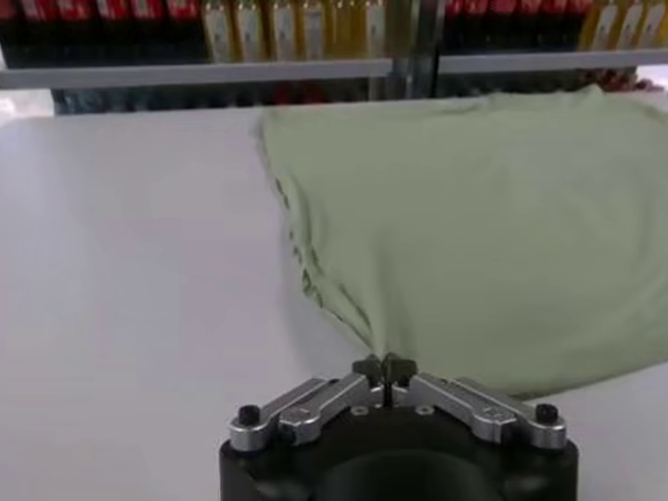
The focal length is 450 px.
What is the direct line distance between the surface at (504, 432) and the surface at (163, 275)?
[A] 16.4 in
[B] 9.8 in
B
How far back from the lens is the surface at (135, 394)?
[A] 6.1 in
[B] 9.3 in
B
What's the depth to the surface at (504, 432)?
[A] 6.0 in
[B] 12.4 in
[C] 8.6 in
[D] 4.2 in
A
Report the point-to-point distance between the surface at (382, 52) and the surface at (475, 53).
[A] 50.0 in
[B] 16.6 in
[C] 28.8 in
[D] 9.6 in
D
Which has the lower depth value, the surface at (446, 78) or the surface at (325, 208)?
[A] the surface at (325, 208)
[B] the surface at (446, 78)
A
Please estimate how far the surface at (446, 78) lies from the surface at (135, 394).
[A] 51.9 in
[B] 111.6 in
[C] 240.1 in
A
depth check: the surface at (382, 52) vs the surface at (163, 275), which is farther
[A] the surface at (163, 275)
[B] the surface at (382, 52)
B
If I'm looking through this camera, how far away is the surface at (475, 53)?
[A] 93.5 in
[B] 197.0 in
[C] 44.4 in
C
